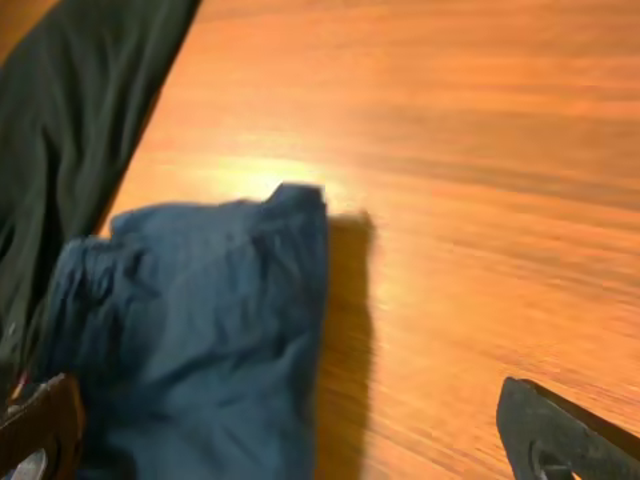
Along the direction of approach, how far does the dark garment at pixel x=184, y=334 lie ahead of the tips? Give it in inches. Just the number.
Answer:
5.8
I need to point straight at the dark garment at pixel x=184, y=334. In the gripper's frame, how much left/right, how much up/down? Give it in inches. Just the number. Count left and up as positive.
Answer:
[+2.9, -3.7]
